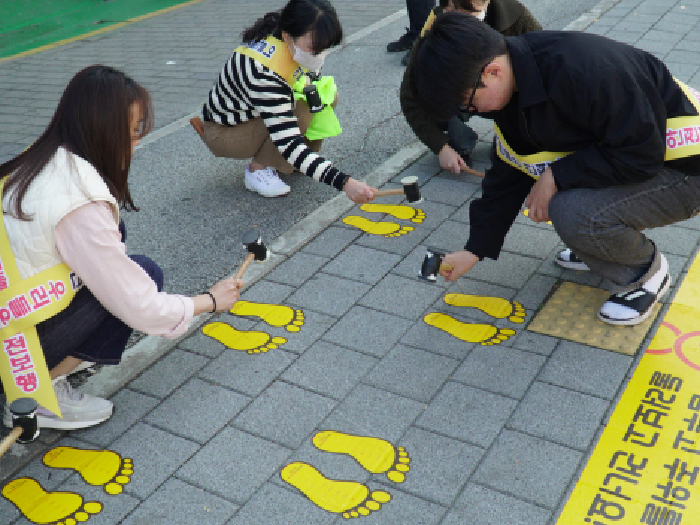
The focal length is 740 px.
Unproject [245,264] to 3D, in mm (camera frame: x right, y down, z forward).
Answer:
(-384, 8, 2710)

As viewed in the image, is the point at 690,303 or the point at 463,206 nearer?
the point at 690,303

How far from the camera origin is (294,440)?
233cm

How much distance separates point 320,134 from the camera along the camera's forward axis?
3869mm

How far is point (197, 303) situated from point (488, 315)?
3.72ft

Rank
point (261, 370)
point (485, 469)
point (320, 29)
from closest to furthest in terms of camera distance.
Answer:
1. point (485, 469)
2. point (261, 370)
3. point (320, 29)

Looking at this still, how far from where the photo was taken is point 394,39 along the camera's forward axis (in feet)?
21.2

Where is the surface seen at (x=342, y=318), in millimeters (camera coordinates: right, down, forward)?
(-29, 221, 2901)

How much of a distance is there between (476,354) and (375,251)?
0.87 meters

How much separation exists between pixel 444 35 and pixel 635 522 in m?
1.49

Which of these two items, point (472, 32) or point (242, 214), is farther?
point (242, 214)

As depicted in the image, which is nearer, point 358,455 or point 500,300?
point 358,455

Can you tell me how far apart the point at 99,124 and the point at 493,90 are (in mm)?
1201

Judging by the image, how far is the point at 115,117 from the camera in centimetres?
217

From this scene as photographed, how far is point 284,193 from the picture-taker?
12.9ft

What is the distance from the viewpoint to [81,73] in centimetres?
220

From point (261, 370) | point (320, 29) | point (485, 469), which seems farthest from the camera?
point (320, 29)

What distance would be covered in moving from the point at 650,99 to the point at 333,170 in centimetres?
146

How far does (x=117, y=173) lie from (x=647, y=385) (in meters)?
1.83

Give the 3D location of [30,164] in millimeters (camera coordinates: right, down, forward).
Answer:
(-931, -285, 2159)

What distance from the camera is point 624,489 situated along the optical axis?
205 cm

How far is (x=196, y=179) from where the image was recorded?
4274mm

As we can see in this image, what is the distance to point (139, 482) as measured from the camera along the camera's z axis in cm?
222
